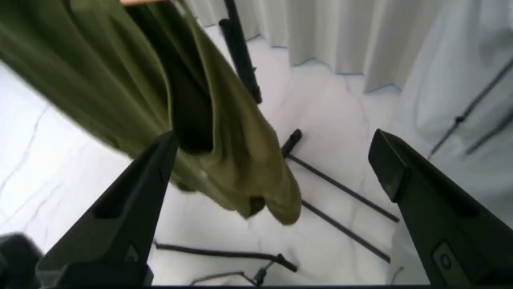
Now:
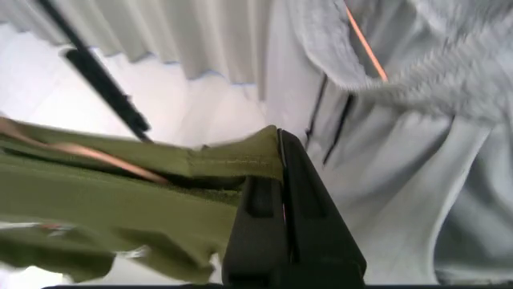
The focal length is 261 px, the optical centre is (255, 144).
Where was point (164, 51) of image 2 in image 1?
[275, 35]
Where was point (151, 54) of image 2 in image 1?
[261, 36]
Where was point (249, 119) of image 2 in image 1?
[348, 111]
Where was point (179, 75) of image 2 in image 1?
[285, 60]
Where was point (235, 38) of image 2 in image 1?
[352, 26]
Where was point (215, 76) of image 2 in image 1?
[318, 65]
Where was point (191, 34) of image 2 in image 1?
[306, 19]
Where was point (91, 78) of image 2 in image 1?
[233, 46]
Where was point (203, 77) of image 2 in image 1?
[306, 64]
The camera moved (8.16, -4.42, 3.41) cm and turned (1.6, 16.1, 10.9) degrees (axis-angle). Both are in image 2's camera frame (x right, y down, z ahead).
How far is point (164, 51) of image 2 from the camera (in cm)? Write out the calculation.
In image 1: (275, 35)
Lens distortion: small
Without the rotation = (275, 35) rotated by (-1.6, -16.1, -10.9) degrees = (181, 46)
Disparity in x = 181 - 164 = 17 px
Pixels from centre = 181 - 255 = -74 px
Depth = (focal length * move right - pixels from centre * move ahead) / disparity = (261 * 8.16 - (-74) * 3.41) / 17 = (2129.76 - (-252.34)) / 17 = 2382.1 / 17 = 140.1 cm
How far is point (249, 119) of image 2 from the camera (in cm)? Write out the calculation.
In image 1: (348, 111)
Lens distortion: small
Without the rotation = (348, 111) rotated by (-1.6, -16.1, -10.9) degrees = (265, 111)
Disparity in x = 265 - 249 = 16 px
Pixels from centre = 265 - 255 = 10 px
Depth = (focal length * move right - pixels from centre * move ahead) / disparity = (261 * 8.16 - 10 * 3.41) / 16 = (2129.76 - 34.1) / 16 = 2095.66 / 16 = 131.0 cm
